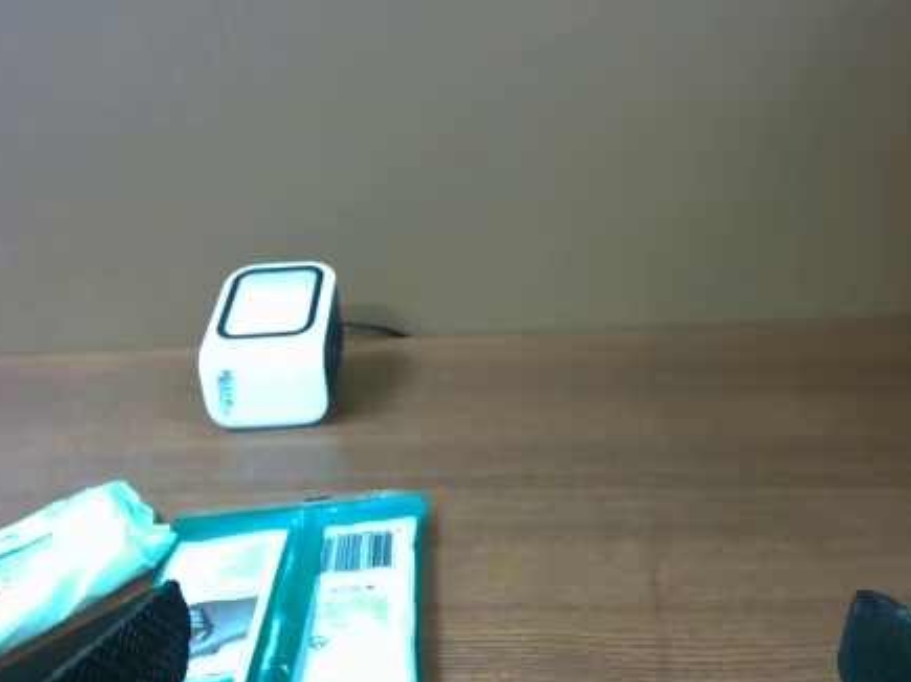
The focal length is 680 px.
1. After a horizontal mirror of the image, is the green packet at pixel (296, 574) found to the left or right of the pale pouch?
1) right
2) left
2)
2. Which would a vertical shutter slit moving right-to-left across the frame expose first, the green packet at pixel (296, 574) or the pale pouch?
1) the green packet
2) the pale pouch
1)
